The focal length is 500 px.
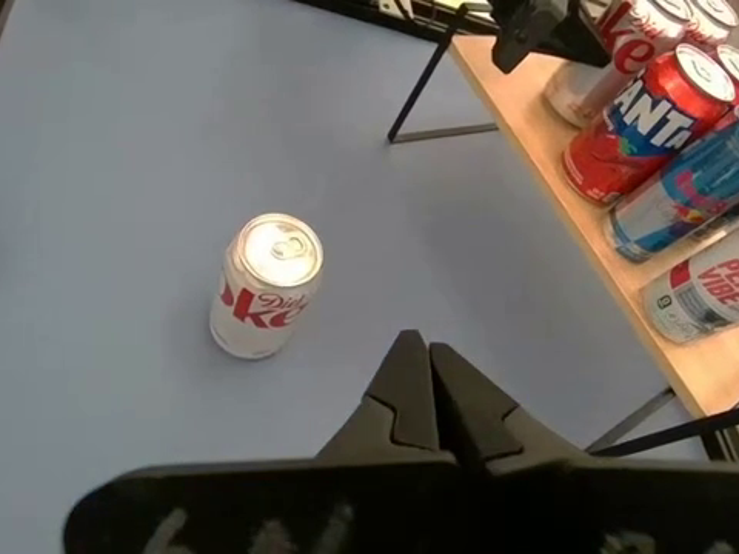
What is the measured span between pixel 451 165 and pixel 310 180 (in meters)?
0.193

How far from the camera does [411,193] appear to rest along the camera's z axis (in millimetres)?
568

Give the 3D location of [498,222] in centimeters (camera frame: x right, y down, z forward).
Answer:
(15.6, -6.6, 59.8)

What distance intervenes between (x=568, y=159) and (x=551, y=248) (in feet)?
0.685

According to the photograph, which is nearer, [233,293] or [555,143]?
[233,293]

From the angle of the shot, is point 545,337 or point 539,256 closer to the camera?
point 545,337

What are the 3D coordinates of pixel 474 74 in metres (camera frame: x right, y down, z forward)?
(0.099, -0.189, 0.462)

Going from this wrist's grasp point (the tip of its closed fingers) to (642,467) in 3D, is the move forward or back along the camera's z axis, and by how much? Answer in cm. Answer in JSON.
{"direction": "back", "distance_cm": 7.2}

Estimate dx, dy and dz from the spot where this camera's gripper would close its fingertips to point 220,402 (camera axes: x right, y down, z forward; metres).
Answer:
(-0.127, 0.076, 0.272)

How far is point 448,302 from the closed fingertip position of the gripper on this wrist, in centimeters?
40.7

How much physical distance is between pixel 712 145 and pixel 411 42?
491 millimetres

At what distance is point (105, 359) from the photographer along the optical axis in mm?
366

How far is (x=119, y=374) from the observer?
0.365 m

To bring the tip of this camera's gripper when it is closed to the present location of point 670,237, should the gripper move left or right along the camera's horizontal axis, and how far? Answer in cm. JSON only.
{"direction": "right", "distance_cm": 21.7}

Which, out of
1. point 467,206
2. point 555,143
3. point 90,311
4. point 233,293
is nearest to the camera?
point 233,293

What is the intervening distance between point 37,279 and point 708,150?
0.489 meters

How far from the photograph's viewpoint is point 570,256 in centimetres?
61.7

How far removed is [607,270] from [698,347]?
0.307 feet

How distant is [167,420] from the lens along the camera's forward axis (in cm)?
36.2

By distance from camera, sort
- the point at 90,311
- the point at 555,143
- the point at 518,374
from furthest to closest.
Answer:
the point at 518,374, the point at 555,143, the point at 90,311

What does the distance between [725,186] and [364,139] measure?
37.0cm

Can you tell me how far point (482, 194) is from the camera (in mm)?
612

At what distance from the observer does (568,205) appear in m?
0.416

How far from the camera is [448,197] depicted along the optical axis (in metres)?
0.587

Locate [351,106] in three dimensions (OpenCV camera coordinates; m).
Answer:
(-0.021, -0.205, 0.600)

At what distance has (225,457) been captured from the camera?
1.192ft

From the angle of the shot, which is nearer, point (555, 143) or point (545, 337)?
point (555, 143)
